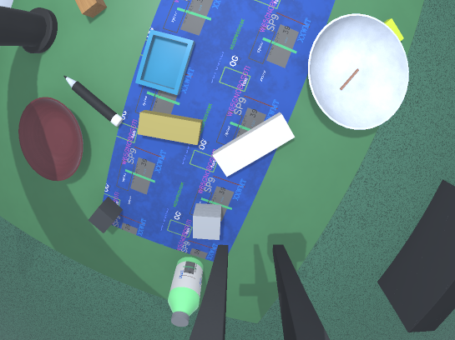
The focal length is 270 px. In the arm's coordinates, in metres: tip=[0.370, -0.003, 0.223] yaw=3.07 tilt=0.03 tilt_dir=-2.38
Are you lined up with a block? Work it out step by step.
Block: pixel (253, 144)
Going straight down, the gripper lands at: (237, 134)
Error right in the picture ≈ 0.025 m
Error up in the picture ≈ -0.011 m
Picture right, in the arm's axes = (cos(yaw), sin(yaw)) = (cos(3.07), sin(3.07)) = (-0.997, 0.072)
Picture up, in the arm's axes = (-sin(yaw), cos(yaw)) = (-0.072, -0.997)
Move = error right × picture right + error up × picture up = 0.025 × (-0.997, 0.072) + (-0.011) × (-0.072, -0.997) = (-0.024, 0.013) m
Goal = tip + move = (0.370, -0.003) + (-0.024, 0.013) = (0.346, 0.010) m
Length of the move = √((-0.024)² + 0.013²) = 0.027 m
Lined up (within 0.02 m)? 0.027 ≥ 0.02, so no
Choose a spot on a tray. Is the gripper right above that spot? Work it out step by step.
Tray: pixel (164, 62)
Going straight down, the gripper lands at: (237, 134)
Error right in the picture ≈ -0.120 m
Error up in the picture ≈ 0.124 m
Picture right, in the arm's axes = (cos(yaw), sin(yaw)) = (cos(3.07), sin(3.07)) = (-0.997, 0.072)
Picture up, in the arm's axes = (-sin(yaw), cos(yaw)) = (-0.072, -0.997)
Move = error right × picture right + error up × picture up = -0.120 × (-0.997, 0.072) + 0.124 × (-0.072, -0.997) = (0.111, -0.132) m
Goal = tip + move = (0.370, -0.003) + (0.111, -0.132) = (0.481, -0.135) m
Length of the move = √(0.111² + (-0.132)²) = 0.172 m
Lined up (within 0.02 m)? 0.172 ≥ 0.02, so no
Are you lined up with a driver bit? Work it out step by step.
Driver bit: pixel (349, 79)
Going straight down, the gripper lands at: (237, 134)
Error right in the picture ≈ 0.191 m
Error up in the picture ≈ 0.099 m
Picture right, in the arm's axes = (cos(yaw), sin(yaw)) = (cos(3.07), sin(3.07)) = (-0.997, 0.072)
Picture up, in the arm's axes = (-sin(yaw), cos(yaw)) = (-0.072, -0.997)
Move = error right × picture right + error up × picture up = 0.191 × (-0.997, 0.072) + 0.099 × (-0.072, -0.997) = (-0.198, -0.085) m
Goal = tip + move = (0.370, -0.003) + (-0.198, -0.085) = (0.172, -0.088) m
Length of the move = √((-0.198)² + (-0.085)²) = 0.215 m
Lined up (within 0.02 m)? 0.215 ≥ 0.02, so no
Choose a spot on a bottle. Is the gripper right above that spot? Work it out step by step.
Bottle: pixel (185, 290)
Going straight down, the gripper lands at: (237, 134)
Error right in the picture ≈ -0.093 m
Error up in the picture ≈ -0.261 m
Picture right, in the arm's axes = (cos(yaw), sin(yaw)) = (cos(3.07), sin(3.07)) = (-0.997, 0.072)
Picture up, in the arm's axes = (-sin(yaw), cos(yaw)) = (-0.072, -0.997)
Move = error right × picture right + error up × picture up = -0.093 × (-0.997, 0.072) + (-0.261) × (-0.072, -0.997) = (0.112, 0.254) m
Goal = tip + move = (0.370, -0.003) + (0.112, 0.254) = (0.482, 0.251) m
Length of the move = √(0.112² + 0.254²) = 0.278 m
Lined up (within 0.02 m)? 0.278 ≥ 0.02, so no
